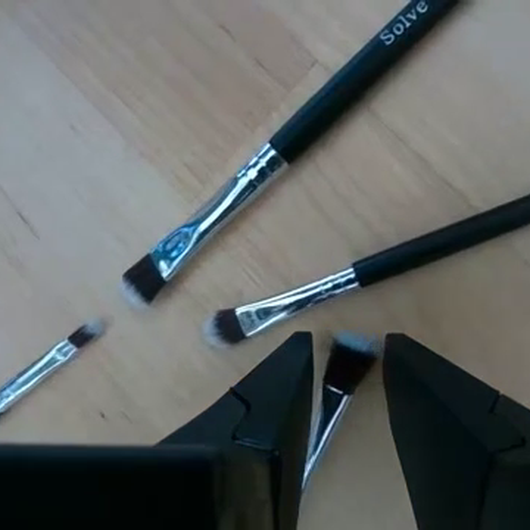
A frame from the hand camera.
The thin paintbrush at pixel (237, 323) — how much sideways and how much up or down to line up in cm?
Answer: left 2.6 / up 0.3
How far forward, along the gripper's axis, is the thin paintbrush at pixel (237, 323) from the tips of the jaws in cm? Leave out the unit.
Answer: 0.9
